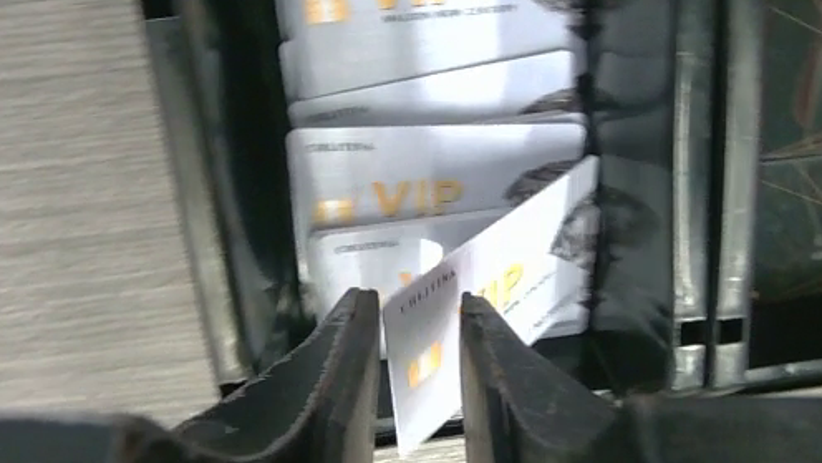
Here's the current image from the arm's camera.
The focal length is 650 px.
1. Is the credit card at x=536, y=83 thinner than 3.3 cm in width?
Yes
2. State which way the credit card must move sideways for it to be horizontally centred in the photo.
left
